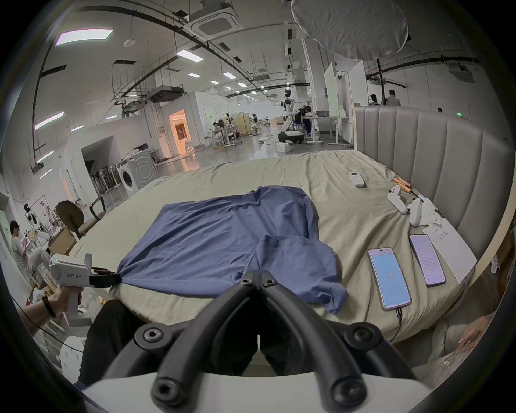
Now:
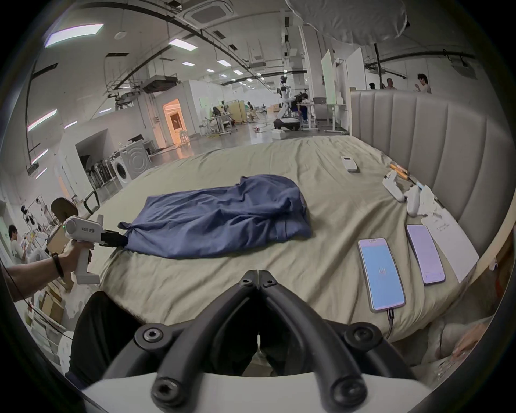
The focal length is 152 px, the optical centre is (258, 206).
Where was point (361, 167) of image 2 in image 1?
[368, 182]
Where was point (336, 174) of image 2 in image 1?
[345, 190]
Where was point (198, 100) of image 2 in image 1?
[203, 111]
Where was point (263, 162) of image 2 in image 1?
[275, 177]
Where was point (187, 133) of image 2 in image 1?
[193, 144]
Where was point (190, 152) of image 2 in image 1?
[195, 163]
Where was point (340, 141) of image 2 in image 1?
[345, 155]
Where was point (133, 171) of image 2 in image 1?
[140, 179]
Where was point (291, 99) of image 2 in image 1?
[295, 112]
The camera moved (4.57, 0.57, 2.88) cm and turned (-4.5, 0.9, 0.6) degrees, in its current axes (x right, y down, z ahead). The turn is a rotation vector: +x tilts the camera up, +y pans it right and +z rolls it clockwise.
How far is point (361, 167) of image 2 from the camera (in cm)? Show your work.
Same point in image 1: (368, 182)
Lens distortion: too large to triangulate
Depth ~ 51.4 cm
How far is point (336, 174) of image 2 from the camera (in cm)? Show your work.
Same point in image 1: (345, 190)
Lens distortion: too large to triangulate
Depth ~ 49.9 cm
